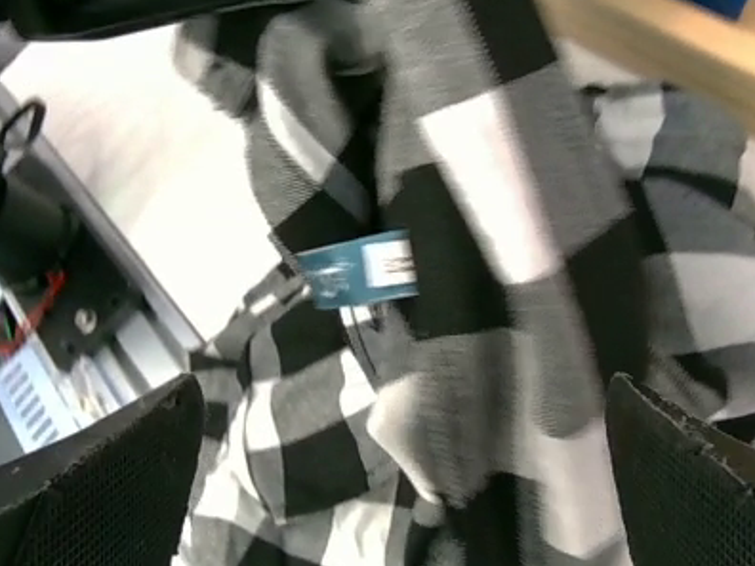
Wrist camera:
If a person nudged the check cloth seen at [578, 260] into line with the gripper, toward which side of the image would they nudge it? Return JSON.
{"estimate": "left"}
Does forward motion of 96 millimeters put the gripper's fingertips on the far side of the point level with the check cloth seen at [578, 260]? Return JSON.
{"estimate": true}
